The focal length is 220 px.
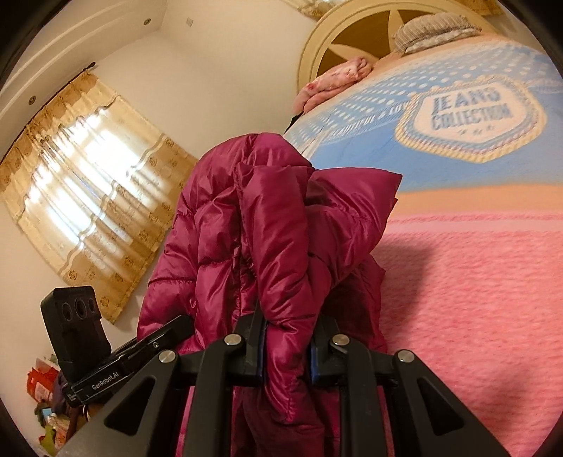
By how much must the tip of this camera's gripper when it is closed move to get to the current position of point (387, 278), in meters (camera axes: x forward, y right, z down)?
(0.055, 0.094, -0.003)

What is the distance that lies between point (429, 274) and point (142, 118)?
78.37 inches

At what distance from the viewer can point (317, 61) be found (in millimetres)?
1221

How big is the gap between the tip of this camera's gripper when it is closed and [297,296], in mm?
46

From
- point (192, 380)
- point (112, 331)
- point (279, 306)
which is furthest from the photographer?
point (112, 331)

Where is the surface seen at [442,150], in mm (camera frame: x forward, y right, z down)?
(222, 219, -126)

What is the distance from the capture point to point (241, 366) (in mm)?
67

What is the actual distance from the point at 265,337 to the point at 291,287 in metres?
0.025

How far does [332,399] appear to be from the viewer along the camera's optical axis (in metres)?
0.081

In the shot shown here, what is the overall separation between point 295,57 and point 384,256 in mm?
1876

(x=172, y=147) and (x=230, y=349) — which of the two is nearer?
(x=230, y=349)

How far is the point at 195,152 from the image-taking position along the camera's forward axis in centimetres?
163.3

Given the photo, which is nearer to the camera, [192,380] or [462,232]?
[192,380]

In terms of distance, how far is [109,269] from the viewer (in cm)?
122.8

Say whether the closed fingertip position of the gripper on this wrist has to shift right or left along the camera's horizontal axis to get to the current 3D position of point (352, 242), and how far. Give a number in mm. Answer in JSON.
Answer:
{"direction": "right", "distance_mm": 34}

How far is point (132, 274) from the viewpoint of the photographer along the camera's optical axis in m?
1.331

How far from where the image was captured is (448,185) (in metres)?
0.191

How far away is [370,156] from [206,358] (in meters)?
0.384

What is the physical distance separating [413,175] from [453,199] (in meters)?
0.078

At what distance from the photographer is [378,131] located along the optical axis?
1.243 ft

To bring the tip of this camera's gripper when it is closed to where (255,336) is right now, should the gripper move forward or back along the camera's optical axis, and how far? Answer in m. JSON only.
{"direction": "back", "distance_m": 0.049}

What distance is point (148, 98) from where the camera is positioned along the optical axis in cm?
132.9

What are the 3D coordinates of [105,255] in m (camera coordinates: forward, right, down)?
(1.199, -1.317, 0.095)

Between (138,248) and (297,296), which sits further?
(138,248)

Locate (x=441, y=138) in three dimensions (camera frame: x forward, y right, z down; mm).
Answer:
(234, 235, -155)

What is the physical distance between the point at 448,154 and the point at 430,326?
0.227 m

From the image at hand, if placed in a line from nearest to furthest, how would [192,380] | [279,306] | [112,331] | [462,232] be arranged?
1. [192,380]
2. [279,306]
3. [462,232]
4. [112,331]
